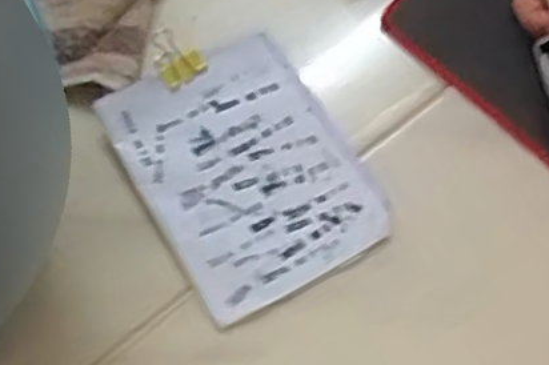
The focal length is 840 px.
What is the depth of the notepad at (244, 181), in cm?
45.4
